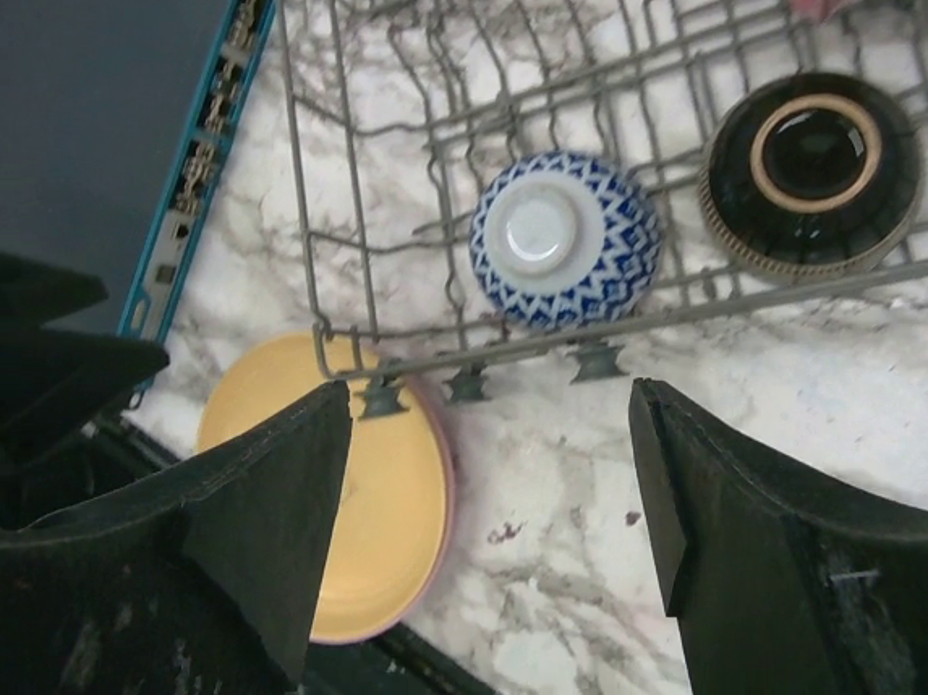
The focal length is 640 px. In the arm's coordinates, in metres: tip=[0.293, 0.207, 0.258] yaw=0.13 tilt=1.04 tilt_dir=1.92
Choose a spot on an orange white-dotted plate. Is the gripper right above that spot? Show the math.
Orange white-dotted plate: at (389, 541)
Where the gripper would land: (658, 393)
Gap right in the picture ≈ -0.181 m
Gap up in the picture ≈ -0.094 m
Picture right, in the arm's axes = (cos(yaw), sin(yaw)) = (cos(0.13), sin(0.13)) = (0.992, 0.130)
Picture up, in the arm's axes = (-sin(yaw), cos(yaw)) = (-0.130, 0.992)
Move = gap right × picture right + gap up × picture up = -0.181 × (0.992, 0.130) + (-0.094) × (-0.130, 0.992) = (-0.167, -0.117) m
Goal = tip + move = (0.293, 0.207) + (-0.167, -0.117) = (0.126, 0.090) m
Length of the move = √((-0.167)² + (-0.117)²) = 0.204 m
Lined up (within 0.02 m)? 0.204 ≥ 0.02, so no
